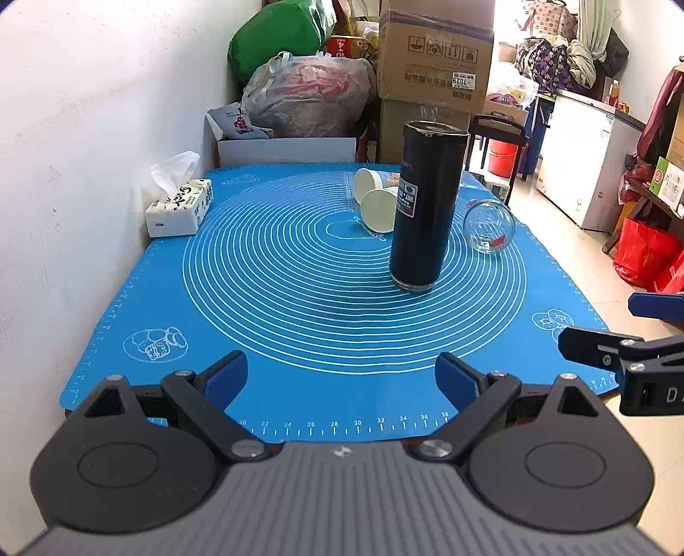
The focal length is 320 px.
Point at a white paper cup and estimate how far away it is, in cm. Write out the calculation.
Position in the image: (378, 205)
Edge pixels: (375, 231), (380, 189)
Span in the image = √((380 − 375)² + (231 − 189)²) = 42 px
Real span ≈ 6.8 cm
Depth = focal length × real span / span in the image = 320 × 6.8 / 42 = 51.8 cm
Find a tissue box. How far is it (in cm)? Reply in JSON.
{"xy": [179, 215], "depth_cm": 45.8}
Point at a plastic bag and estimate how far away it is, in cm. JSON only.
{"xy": [319, 95], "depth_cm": 73.6}
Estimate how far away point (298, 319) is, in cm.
35.2
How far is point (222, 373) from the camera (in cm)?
11.2
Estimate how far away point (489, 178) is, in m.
0.918
